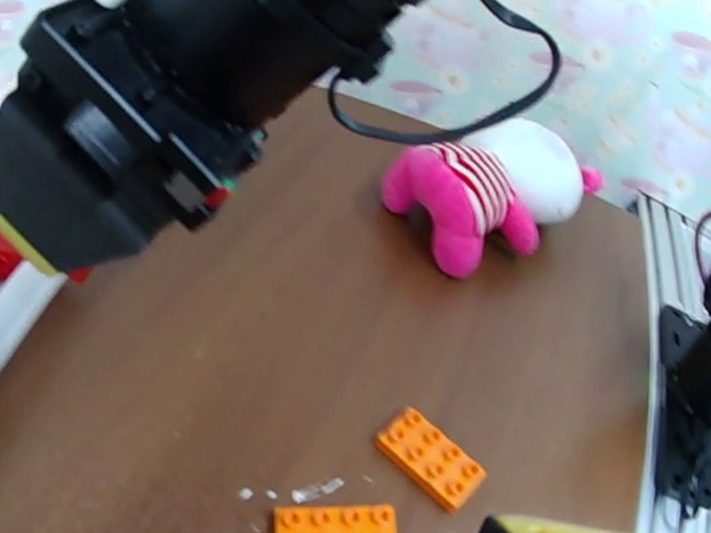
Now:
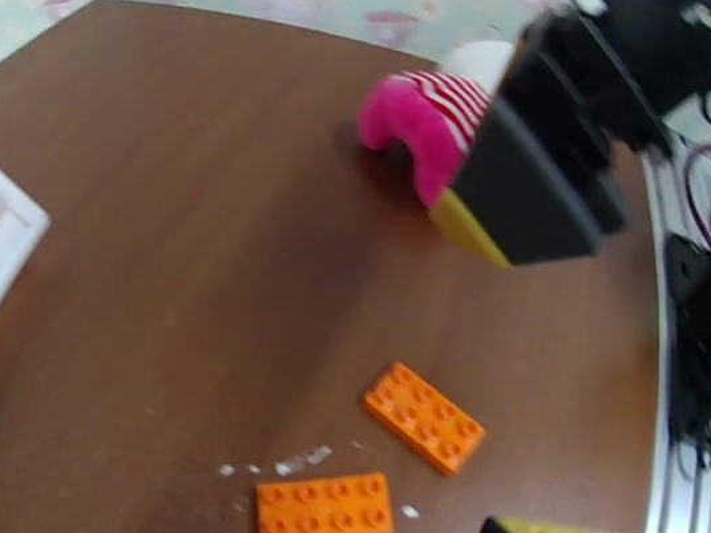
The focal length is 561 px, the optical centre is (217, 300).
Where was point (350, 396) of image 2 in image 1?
[364, 434]
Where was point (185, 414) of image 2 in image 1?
[209, 439]
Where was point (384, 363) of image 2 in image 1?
[397, 407]
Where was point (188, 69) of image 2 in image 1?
hidden
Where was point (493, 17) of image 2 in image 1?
[512, 94]
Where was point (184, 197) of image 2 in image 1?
[215, 240]
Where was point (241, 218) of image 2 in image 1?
[269, 265]
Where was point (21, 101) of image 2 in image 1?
hidden
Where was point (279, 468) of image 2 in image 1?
[295, 495]
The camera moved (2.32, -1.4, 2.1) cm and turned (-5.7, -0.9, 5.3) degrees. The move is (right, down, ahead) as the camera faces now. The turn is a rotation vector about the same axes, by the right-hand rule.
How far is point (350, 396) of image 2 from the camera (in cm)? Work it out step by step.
Match in image 1: (364, 434)
Lens distortion: too large to triangulate
Estimated depth ≈ 29.8 cm
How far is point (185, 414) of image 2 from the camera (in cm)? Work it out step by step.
Match in image 1: (209, 439)
Lens distortion: small
Corrected for the turn = (209, 439) rotated by (5.7, 0.9, -5.3) degrees = (228, 381)
Shift in x = 228 − 185 = 43 px
Pixels from centre = 228 − 217 = 11 px
Depth = (focal length × move right − pixels from centre × move ahead) ÷ shift = (561 × 2.32 − 11 × 2.1) ÷ 43 = (1301.52 − 23.1) ÷ 43 = 1278.42 ÷ 43 = 29.7 cm
